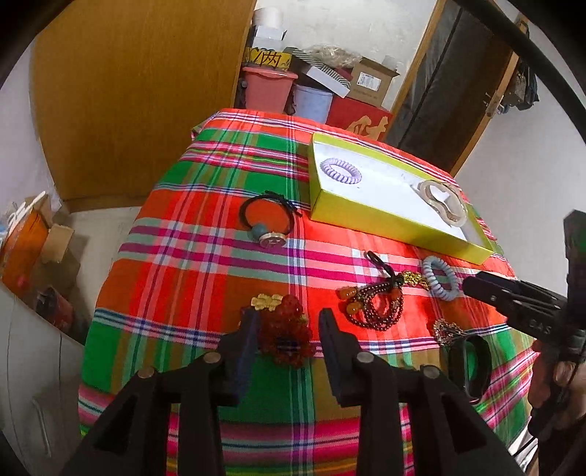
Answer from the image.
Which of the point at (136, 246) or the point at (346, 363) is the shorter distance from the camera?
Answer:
point at (346, 363)
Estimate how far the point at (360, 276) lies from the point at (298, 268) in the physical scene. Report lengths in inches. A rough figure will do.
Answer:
2
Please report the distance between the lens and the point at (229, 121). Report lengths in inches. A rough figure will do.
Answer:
13
